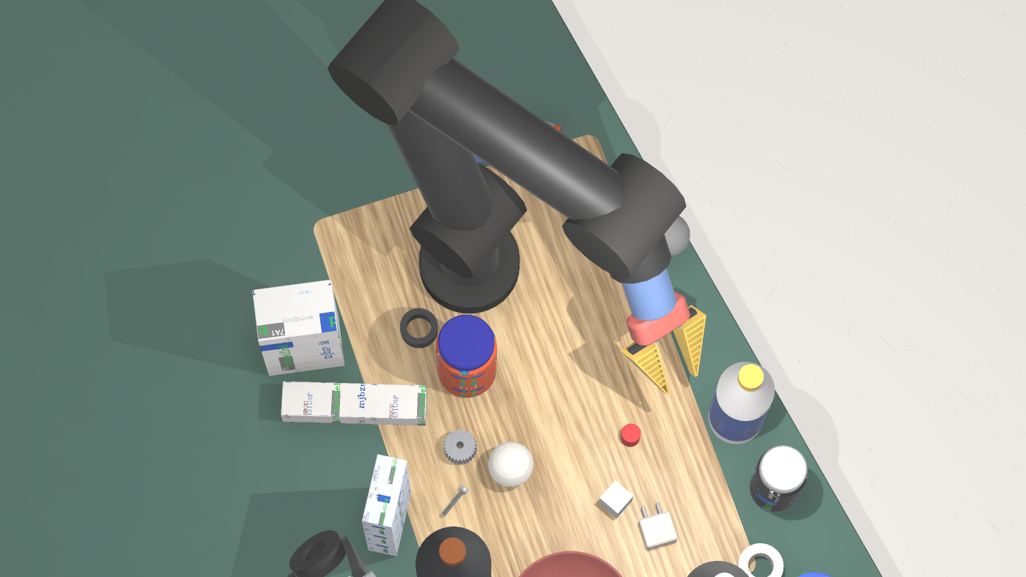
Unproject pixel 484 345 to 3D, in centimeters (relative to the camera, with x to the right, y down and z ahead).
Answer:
(-3.5, 7.0, 314.8)

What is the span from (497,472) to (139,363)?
485 mm

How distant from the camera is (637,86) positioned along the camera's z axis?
162.82 inches

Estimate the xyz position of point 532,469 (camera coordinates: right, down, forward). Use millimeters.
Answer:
(24, 227, 3209)

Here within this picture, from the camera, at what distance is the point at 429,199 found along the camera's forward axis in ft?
9.93

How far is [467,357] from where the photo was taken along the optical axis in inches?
123.73

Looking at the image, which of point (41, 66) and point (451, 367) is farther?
point (41, 66)

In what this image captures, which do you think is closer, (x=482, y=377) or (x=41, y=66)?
(x=482, y=377)

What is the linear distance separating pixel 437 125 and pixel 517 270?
49.4 centimetres

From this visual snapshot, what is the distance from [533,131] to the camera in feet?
9.37

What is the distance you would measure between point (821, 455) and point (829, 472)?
0.097ft

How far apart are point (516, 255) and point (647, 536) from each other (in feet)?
1.30

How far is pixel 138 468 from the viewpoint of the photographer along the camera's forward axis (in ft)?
10.63

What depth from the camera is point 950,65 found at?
13.619 feet

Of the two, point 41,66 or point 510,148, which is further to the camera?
point 41,66

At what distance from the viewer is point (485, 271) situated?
3236mm

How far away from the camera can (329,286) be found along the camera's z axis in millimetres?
3140
